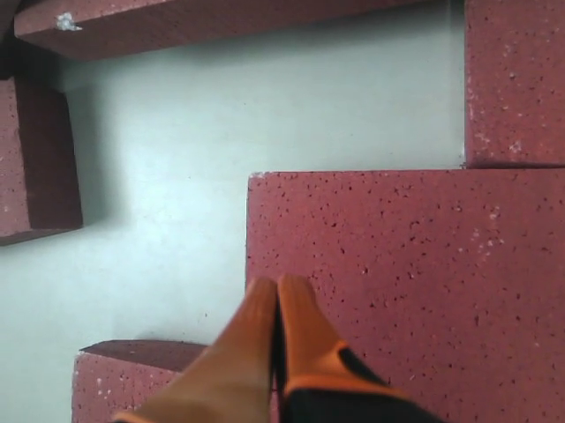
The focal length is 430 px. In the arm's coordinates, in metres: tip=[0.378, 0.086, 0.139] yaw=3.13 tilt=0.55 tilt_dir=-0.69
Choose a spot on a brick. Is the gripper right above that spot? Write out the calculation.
Brick: pixel (406, 274)
Where the gripper would land: (368, 253)
Offset right in the picture ~ 0.019 m
Offset up in the picture ~ -0.009 m
Picture right, in the arm's axes = (cos(yaw), sin(yaw)) = (cos(3.13), sin(3.13)) = (-1.000, 0.012)
Picture up, in the arm's axes = (-sin(yaw), cos(yaw)) = (-0.012, -1.000)
Move = offset right * picture right + offset up * picture up = 0.019 * (-1.000, 0.012) + (-0.009) * (-0.012, -1.000) = (-0.019, 0.009) m
Target = tip + move = (0.378, 0.086) + (-0.019, 0.009) = (0.359, 0.095) m
Length of the move = sqrt((-0.019)**2 + 0.009**2) = 0.021 m
Lined up (within 0.02 m)? 0.021 >= 0.02, so no
